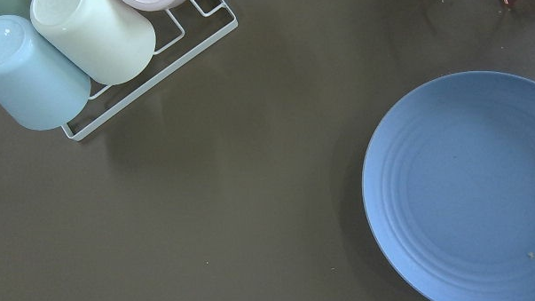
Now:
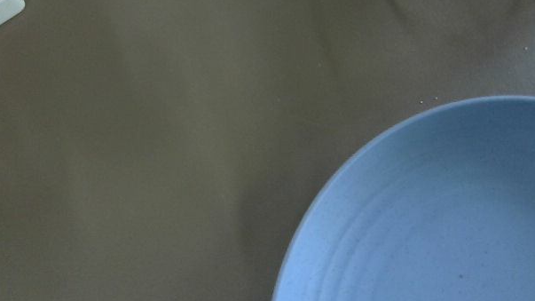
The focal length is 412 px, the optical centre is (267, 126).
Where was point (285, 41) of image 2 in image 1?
[370, 43]
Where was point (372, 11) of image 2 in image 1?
[417, 27]
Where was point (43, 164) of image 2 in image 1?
[252, 101]
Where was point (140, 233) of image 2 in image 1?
[299, 133]
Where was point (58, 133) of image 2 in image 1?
[258, 87]
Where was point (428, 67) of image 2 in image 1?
[446, 57]
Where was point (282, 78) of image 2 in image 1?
[369, 62]
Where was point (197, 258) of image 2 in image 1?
[326, 146]
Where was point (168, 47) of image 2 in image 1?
[310, 46]
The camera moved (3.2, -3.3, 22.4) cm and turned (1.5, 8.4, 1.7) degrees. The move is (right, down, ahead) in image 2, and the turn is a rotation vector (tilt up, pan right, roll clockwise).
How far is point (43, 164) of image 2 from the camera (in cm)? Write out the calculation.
Same point in image 1: (252, 101)
Lens distortion: small
Corrected for the turn = (252, 101) rotated by (-1.5, -8.4, -1.7) degrees = (190, 113)
Disparity in x = 190 - 43 = 147 px
Pixels from centre = 190 - 267 = -77 px
Depth = (focal length × move right - pixels from centre × move ahead) / disparity = (412 × 3.2 - (-77) × 22.4) / 147 = (1318.4 - (-1724.8)) / 147 = 3043.2 / 147 = 20.7 cm
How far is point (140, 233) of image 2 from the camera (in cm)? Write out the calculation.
Same point in image 1: (299, 133)
Lens distortion: small
Corrected for the turn = (299, 133) rotated by (-1.5, -8.4, -1.7) degrees = (239, 144)
Disparity in x = 239 - 140 = 99 px
Pixels from centre = 239 - 267 = -28 px
Depth = (focal length × move right - pixels from centre × move ahead) / disparity = (412 × 3.2 - (-28) × 22.4) / 99 = (1318.4 - (-627.2)) / 99 = 1945.6 / 99 = 19.7 cm
